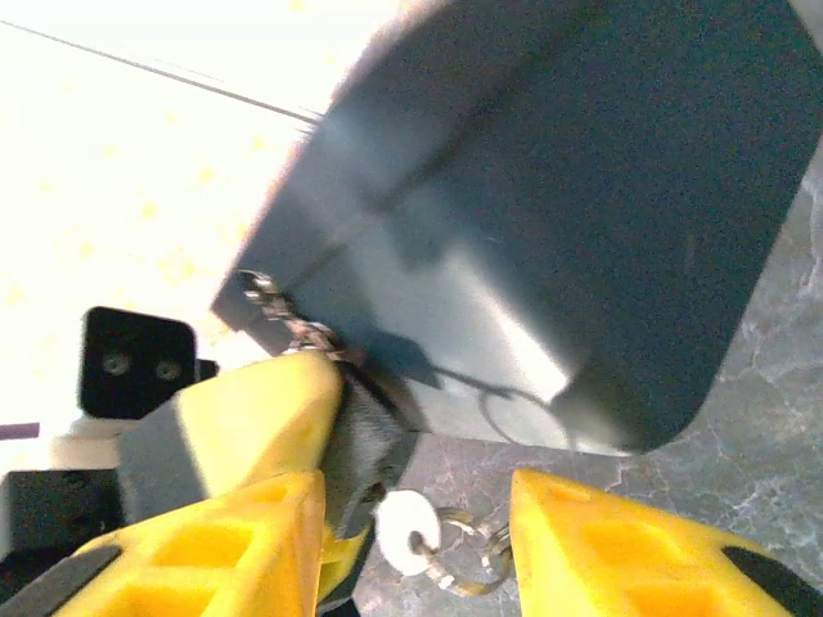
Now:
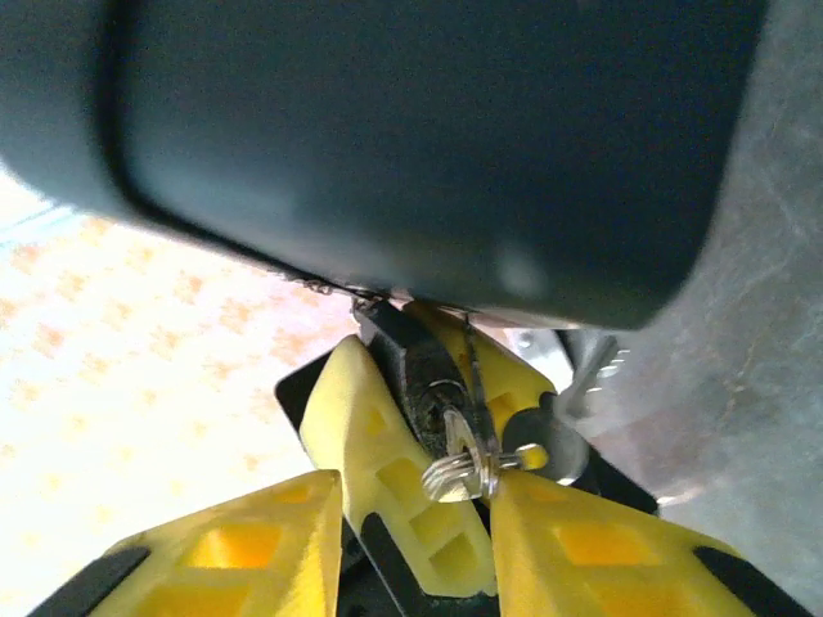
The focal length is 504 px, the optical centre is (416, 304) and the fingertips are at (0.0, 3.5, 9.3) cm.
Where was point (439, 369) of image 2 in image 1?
[398, 456]
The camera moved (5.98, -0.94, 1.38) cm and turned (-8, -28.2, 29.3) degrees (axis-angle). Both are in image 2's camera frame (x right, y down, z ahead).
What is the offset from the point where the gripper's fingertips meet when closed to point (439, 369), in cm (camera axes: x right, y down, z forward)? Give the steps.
Match in image 1: (398, 456)
Lens distortion: small
With the camera's turn undone = (398, 456) rotated by (8, 28.2, -29.3) degrees = (720, 320)
Shift in x = 720 - 439 = 281 px
Pixels from centre = 720 - 416 = 304 px
Depth = (focal length * move right - pixels from centre * move ahead) / shift = (504 * 5.98 - 304 * 1.38) / 281 = (3013.92 - 419.52) / 281 = 2594.4 / 281 = 9.2 cm
Right of the camera = (x - centre x) * depth / focal length = (439 - 416) * 9.2 / 504 = 0.4 cm
Down from the camera = (y - centre y) * depth / focal length = (369 - 304) * 9.2 / 504 = 1.2 cm
Offset = (right, down, depth) - fingertips = (0.4, 1.2, 9.2) - (0.0, 3.5, 9.3) = (0.4, -2.3, -0.1) cm
Would the fingertips close on that exact spot? no
